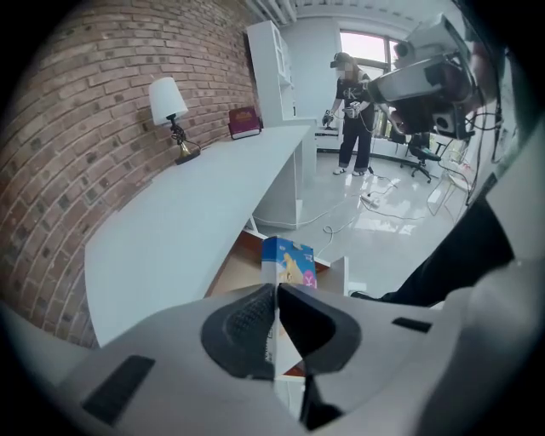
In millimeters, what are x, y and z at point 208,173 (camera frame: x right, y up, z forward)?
(-185, 125, 322)

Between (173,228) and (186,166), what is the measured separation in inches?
15.25

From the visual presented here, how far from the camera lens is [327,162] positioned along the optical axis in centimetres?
198.0

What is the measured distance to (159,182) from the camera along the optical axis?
1.214 feet

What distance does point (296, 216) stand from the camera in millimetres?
977

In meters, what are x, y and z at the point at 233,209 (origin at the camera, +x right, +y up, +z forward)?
(-0.063, 0.013, 0.190)

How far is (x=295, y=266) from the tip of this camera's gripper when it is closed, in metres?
0.020

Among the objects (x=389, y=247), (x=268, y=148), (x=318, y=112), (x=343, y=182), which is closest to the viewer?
(x=268, y=148)

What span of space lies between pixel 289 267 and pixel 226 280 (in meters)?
0.279

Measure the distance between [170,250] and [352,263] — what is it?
0.981 meters

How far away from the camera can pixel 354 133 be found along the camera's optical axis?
129.4 centimetres

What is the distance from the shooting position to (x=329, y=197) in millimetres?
1315

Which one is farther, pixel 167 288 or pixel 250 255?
pixel 250 255

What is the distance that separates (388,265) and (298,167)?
3.400 feet

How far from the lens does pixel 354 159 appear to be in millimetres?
1995

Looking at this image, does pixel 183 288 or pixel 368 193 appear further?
pixel 368 193

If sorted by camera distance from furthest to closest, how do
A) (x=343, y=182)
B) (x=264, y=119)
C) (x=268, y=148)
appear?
(x=343, y=182)
(x=264, y=119)
(x=268, y=148)

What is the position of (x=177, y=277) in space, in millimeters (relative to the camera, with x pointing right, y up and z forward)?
(-112, -68, 119)

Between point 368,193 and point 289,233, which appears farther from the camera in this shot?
point 368,193

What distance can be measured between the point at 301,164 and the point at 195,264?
1041 mm

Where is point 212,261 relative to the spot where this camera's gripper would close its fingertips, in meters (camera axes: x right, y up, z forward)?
(-0.078, 0.005, 0.022)

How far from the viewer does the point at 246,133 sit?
2.037ft

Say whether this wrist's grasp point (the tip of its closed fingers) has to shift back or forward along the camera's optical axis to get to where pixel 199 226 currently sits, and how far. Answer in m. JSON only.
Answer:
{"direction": "forward", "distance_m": 0.065}

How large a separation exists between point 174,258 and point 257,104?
69.34 inches

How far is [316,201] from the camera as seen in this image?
1292 millimetres

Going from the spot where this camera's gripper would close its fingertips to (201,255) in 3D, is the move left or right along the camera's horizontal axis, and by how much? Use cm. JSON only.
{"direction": "left", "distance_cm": 9.6}

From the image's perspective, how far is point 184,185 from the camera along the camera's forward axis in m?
0.296
